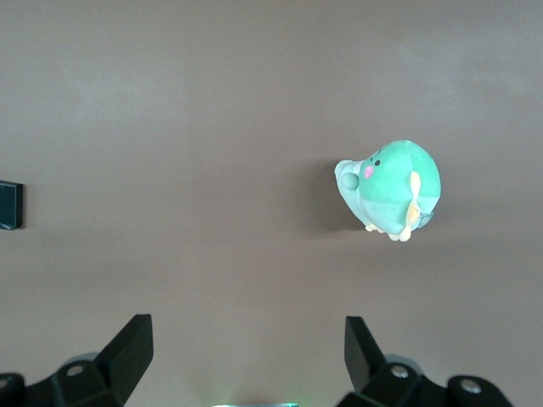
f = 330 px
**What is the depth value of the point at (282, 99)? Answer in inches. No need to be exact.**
Its depth is about 22 in.

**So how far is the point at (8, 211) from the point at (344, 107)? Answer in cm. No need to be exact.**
Straight line: 61 cm.

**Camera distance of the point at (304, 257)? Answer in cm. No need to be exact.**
About 61 cm.

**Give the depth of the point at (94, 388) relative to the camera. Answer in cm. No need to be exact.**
10 cm from the camera.

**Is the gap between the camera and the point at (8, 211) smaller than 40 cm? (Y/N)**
N

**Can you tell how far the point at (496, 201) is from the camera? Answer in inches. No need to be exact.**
Approximately 23 in.

